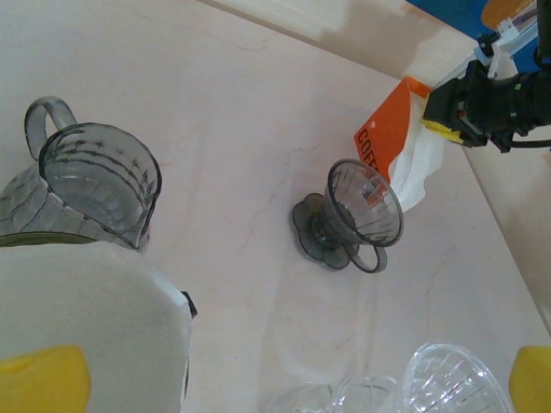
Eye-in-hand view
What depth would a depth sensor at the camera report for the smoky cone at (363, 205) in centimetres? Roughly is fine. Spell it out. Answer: forty-nine centimetres
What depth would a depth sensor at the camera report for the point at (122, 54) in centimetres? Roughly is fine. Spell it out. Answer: forty-seven centimetres
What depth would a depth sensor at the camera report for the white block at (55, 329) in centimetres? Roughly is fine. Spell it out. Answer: eighteen centimetres
